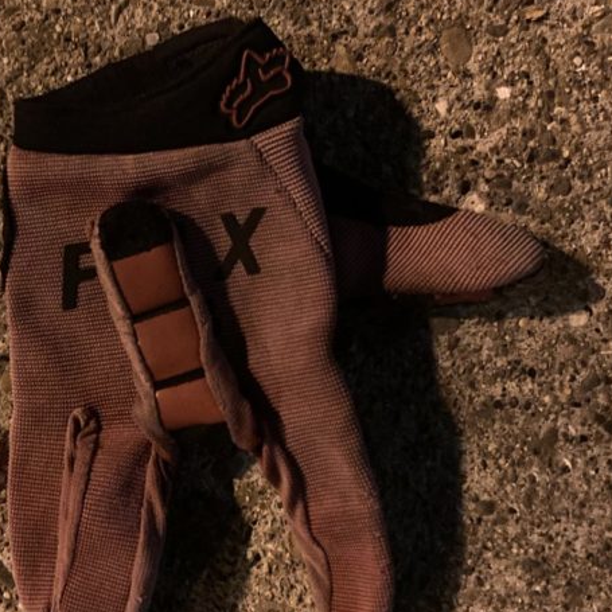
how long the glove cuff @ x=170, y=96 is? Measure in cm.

8.3

